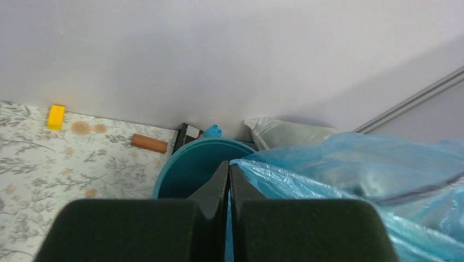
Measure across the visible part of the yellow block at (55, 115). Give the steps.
True span: about 5.6 cm
Endpoints: (53, 129), (58, 105)
Span in the image = sqrt((58 - 53)^2 + (129 - 105)^2) = 25 px
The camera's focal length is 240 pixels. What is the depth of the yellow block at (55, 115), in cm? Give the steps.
Distance from the camera = focal length * true span / span in the image = 240 * 5.6 / 25 = 53.8 cm
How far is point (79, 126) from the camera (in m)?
0.552
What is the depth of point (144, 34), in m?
0.419
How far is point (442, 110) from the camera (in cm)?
72.9
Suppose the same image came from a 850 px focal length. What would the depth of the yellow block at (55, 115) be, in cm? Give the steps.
Distance from the camera = focal length * true span / span in the image = 850 * 5.6 / 25 = 190.4 cm
